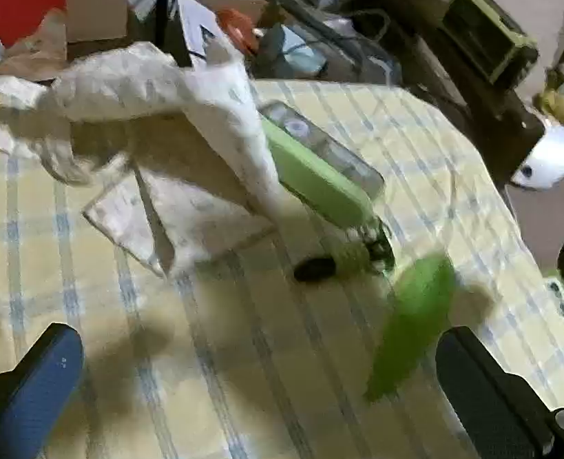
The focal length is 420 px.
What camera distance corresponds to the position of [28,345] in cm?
16.9

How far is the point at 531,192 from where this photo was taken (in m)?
0.676

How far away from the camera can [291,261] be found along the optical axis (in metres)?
0.239

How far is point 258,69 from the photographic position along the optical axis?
613 millimetres

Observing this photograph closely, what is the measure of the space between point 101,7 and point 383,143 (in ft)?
1.551

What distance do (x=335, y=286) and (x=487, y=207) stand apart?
0.543 feet

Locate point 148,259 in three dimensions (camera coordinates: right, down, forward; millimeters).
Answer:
(-69, 16, 214)

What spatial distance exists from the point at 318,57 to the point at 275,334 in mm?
534

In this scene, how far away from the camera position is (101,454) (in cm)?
15.3

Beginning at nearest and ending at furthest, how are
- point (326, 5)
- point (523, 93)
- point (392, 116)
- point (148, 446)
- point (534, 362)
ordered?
point (148, 446) → point (534, 362) → point (392, 116) → point (326, 5) → point (523, 93)

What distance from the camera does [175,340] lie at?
19.4 cm

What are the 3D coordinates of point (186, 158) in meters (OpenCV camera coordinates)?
(-0.057, -0.042, 0.247)

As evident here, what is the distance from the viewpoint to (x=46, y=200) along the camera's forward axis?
213mm

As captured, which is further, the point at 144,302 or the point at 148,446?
the point at 144,302

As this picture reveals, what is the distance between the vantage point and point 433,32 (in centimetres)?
56.8

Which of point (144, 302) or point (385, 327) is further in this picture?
point (385, 327)

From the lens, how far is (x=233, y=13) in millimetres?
612

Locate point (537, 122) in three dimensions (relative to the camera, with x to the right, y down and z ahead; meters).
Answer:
(0.343, -0.137, 0.480)

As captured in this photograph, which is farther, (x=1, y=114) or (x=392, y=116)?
(x=392, y=116)

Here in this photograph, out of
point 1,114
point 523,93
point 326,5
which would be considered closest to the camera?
point 1,114

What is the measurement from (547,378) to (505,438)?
23.0cm

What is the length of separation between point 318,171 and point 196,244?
3.31 inches

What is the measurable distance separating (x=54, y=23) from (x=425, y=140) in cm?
45.6
